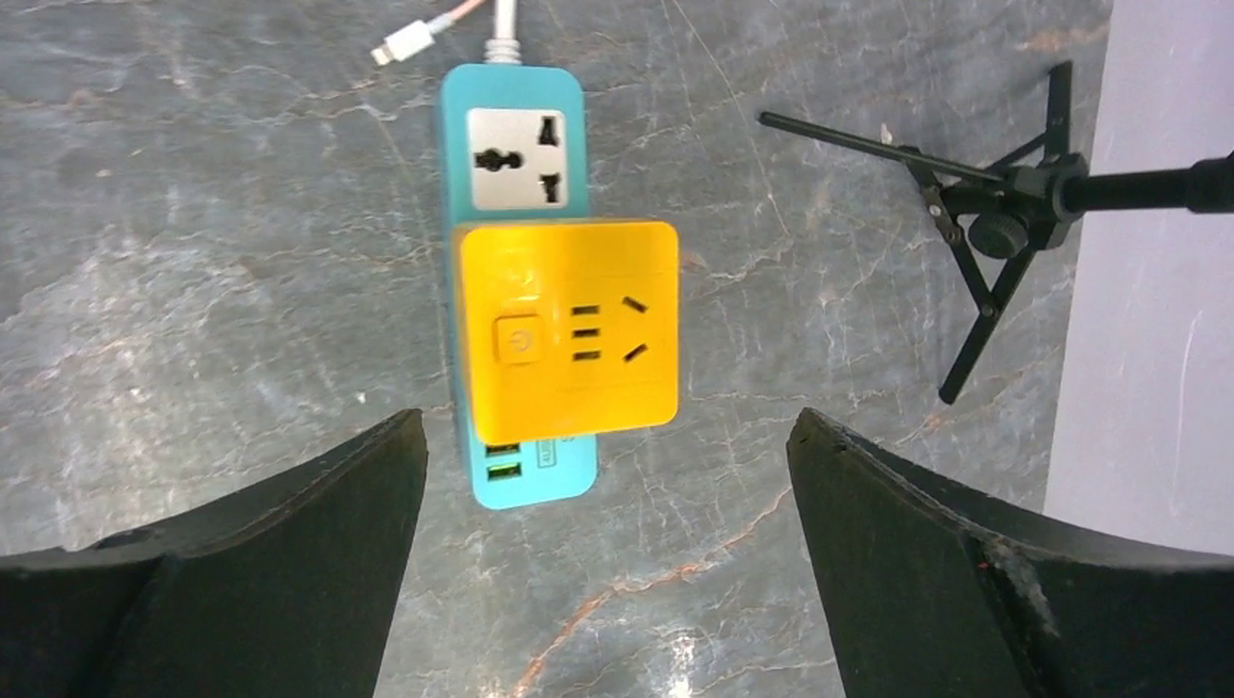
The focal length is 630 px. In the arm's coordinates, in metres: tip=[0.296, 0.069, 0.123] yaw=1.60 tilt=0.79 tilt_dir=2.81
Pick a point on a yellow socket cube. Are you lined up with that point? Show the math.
Yellow socket cube: at (568, 282)
Spot straight below the gripper: (575, 396)
Error right in the picture: about -0.002 m
Error up in the picture: about 0.031 m
Picture right, in the arm's axes = (cos(yaw), sin(yaw)) = (cos(1.60), sin(1.60)) = (-0.029, 1.000)
Picture up, in the arm's axes = (-sin(yaw), cos(yaw)) = (-1.000, -0.029)
Move = error right * picture right + error up * picture up = -0.002 * (-0.029, 1.000) + 0.031 * (-1.000, -0.029) = (-0.031, -0.003) m
New position = tip + move = (0.296, 0.069) + (-0.031, -0.003) = (0.265, 0.066) m
Length of the move = sqrt((-0.031)^2 + (-0.003)^2) = 0.031 m
Lined up (within 0.02 m)? 0.031 >= 0.02, so no
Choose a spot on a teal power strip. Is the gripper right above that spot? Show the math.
Teal power strip: at (537, 471)
Spot straight below the gripper: (575, 396)
Error right in the picture: about 0.002 m
Error up in the picture: about -0.043 m
Picture right, in the arm's axes = (cos(yaw), sin(yaw)) = (cos(1.60), sin(1.60)) = (-0.029, 1.000)
Picture up, in the arm's axes = (-sin(yaw), cos(yaw)) = (-1.000, -0.029)
Move = error right * picture right + error up * picture up = 0.002 * (-0.029, 1.000) + (-0.043) * (-1.000, -0.029) = (0.043, 0.003) m
New position = tip + move = (0.296, 0.069) + (0.043, 0.003) = (0.339, 0.072) m
Length of the move = sqrt(0.043^2 + 0.003^2) = 0.043 m
Lined up (within 0.02 m)? 0.043 >= 0.02, so no
